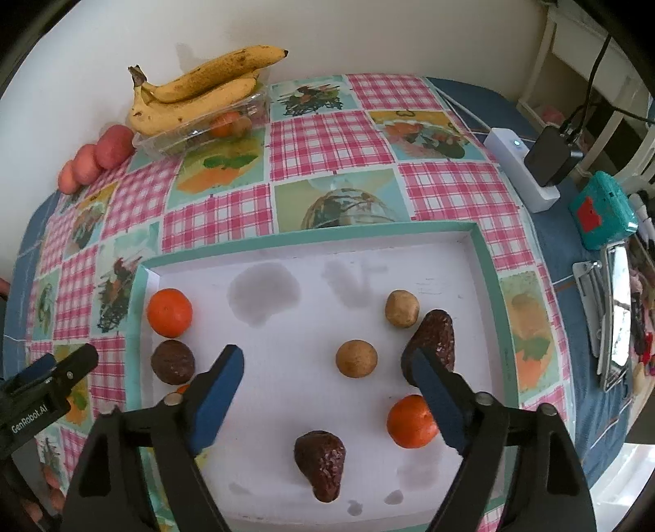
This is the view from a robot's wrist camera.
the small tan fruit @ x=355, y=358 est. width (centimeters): 2.7
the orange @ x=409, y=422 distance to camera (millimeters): 128
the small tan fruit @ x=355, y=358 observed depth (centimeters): 15.1
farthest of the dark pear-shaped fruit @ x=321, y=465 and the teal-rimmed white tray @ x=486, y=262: teal-rimmed white tray
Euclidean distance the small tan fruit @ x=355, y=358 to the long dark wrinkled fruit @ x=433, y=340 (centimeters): 5.1
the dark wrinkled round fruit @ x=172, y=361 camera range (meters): 0.149
